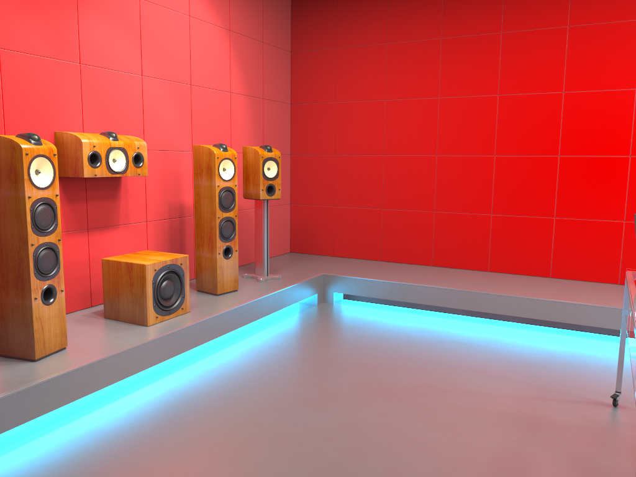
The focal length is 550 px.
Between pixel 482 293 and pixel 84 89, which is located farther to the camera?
pixel 482 293

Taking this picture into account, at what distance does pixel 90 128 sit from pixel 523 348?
10.1 ft

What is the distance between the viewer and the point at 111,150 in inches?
129

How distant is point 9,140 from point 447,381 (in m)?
2.47

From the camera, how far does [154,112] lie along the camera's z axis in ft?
12.7

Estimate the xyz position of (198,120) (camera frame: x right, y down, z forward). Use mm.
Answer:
(-930, -916, 4286)

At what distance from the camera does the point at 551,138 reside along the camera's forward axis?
4439mm

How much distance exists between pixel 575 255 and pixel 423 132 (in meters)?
1.64

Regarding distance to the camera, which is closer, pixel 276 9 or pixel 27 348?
pixel 27 348

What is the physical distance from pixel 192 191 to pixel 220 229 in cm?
66

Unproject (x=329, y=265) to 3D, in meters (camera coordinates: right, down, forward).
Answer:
(0.10, 0.25, 5.01)

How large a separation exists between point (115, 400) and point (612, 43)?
421cm

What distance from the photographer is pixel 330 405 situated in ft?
8.86

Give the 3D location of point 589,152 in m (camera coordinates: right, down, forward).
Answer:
(2.13, -0.68, 4.32)

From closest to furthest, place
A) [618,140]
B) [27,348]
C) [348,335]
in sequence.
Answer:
1. [27,348]
2. [348,335]
3. [618,140]

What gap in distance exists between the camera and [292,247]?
224 inches

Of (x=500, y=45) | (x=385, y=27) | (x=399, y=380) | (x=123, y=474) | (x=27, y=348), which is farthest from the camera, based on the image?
(x=385, y=27)

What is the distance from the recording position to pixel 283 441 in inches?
92.5

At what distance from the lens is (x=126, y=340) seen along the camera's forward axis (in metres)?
2.88

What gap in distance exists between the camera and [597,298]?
153 inches

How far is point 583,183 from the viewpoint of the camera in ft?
14.3

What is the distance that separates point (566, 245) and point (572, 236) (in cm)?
8

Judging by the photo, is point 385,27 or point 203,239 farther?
point 385,27
